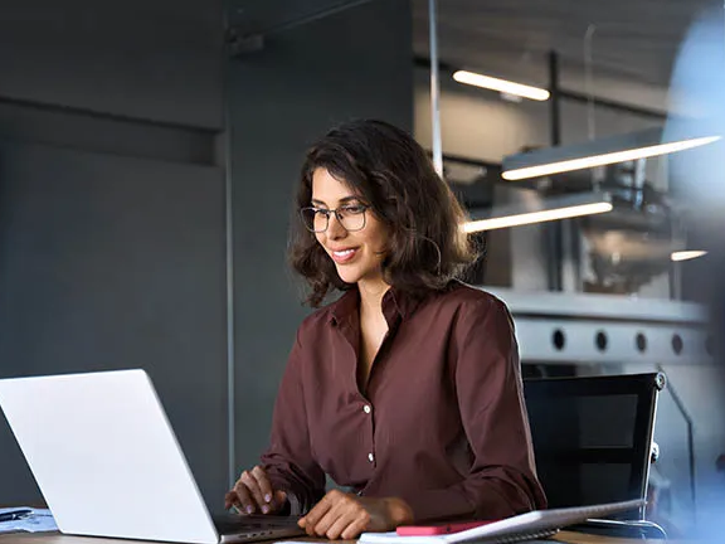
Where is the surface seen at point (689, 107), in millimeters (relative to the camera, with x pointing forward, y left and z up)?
(3849, -1078, 542)

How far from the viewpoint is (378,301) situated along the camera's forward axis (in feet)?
7.34

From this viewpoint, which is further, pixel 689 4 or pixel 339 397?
pixel 689 4

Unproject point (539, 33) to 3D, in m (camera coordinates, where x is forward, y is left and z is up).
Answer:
(4.22, -0.64, 0.86)

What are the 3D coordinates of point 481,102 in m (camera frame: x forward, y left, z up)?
(4.35, -0.45, 0.63)

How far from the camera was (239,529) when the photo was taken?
1.63m

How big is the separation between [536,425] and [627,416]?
8.3 inches

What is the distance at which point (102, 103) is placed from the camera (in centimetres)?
475

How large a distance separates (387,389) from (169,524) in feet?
2.06

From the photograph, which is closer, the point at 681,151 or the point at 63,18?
the point at 681,151

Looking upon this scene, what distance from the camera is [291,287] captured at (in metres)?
5.33

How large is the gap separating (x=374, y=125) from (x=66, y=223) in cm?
264

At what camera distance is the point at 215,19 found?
5238 mm

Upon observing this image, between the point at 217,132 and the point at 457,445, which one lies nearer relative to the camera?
the point at 457,445

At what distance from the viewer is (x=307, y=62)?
17.4 feet

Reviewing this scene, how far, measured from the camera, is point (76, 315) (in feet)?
15.1

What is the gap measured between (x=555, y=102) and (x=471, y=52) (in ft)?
1.33

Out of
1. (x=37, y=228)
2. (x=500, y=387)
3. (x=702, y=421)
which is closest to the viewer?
(x=500, y=387)

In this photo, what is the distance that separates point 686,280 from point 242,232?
2100 mm

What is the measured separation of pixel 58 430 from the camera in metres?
1.67

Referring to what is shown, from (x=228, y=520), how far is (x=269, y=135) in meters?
3.66

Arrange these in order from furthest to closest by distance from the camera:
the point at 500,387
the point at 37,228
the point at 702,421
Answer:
the point at 37,228 > the point at 702,421 > the point at 500,387

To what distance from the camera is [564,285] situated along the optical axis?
417 centimetres
